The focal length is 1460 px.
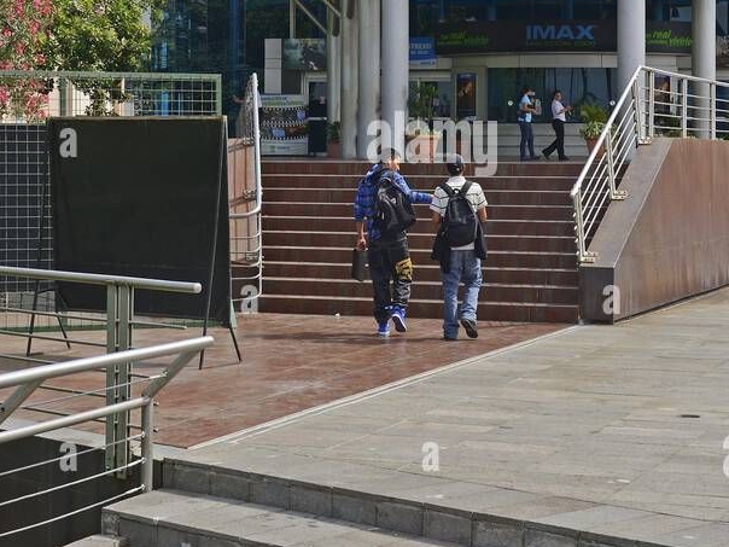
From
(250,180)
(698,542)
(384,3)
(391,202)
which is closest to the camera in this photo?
(698,542)

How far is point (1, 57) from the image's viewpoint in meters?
21.0

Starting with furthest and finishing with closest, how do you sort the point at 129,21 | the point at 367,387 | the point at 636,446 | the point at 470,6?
the point at 470,6, the point at 129,21, the point at 367,387, the point at 636,446

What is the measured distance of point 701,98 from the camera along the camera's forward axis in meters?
20.0

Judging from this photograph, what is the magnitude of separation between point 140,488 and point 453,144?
67.3 ft

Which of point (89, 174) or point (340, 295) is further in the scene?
point (340, 295)

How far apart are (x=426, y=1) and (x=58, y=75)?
25584mm

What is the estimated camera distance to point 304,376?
11975 mm

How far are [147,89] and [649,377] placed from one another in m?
9.94

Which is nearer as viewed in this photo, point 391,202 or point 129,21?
point 391,202

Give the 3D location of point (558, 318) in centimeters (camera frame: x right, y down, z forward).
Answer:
(207, 48, 1554)

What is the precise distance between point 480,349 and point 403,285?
4.43ft

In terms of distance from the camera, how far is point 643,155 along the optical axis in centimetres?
1750

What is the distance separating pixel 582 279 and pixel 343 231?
11.7 ft

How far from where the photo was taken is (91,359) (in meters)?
7.75

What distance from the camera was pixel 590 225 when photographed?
16.6 metres

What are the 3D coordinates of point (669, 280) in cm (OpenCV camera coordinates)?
(365, 9, 1734)

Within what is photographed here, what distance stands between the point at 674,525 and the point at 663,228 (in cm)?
1058

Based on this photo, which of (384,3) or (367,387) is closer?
(367,387)

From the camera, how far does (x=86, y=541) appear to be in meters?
7.98

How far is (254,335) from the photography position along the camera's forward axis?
14600mm

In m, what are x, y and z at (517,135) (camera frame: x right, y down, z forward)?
(3.80, -3.42, 36.02)

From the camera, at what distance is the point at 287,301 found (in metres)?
16.6
